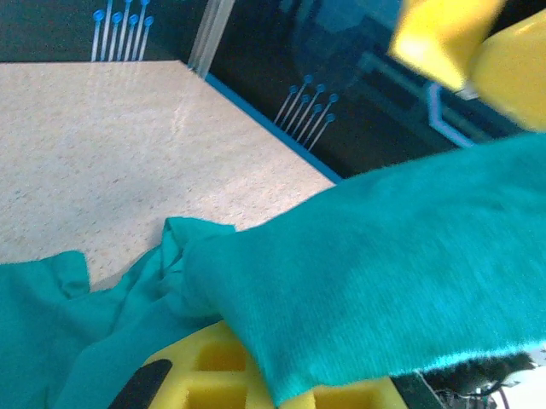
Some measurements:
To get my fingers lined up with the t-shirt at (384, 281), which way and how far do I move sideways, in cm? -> About 1.8 centimetres right.
